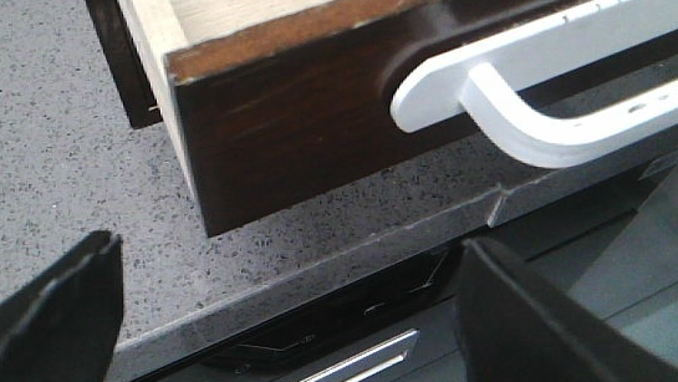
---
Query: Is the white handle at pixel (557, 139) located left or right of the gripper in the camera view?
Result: right
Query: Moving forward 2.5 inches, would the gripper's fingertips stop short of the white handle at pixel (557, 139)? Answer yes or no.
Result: no
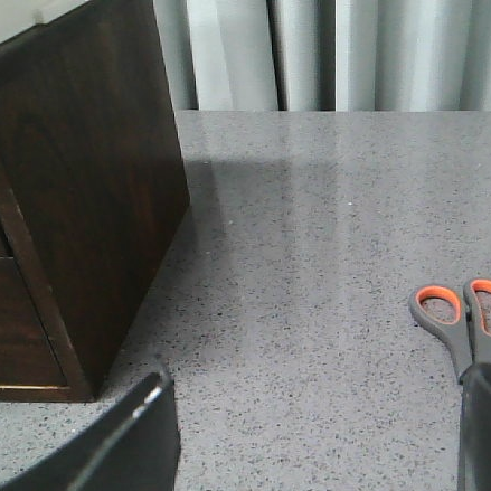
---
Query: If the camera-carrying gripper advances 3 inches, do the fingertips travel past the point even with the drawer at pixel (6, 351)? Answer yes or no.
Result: no
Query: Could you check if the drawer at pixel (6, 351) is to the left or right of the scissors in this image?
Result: left
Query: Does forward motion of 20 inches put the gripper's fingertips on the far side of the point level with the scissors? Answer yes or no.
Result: yes
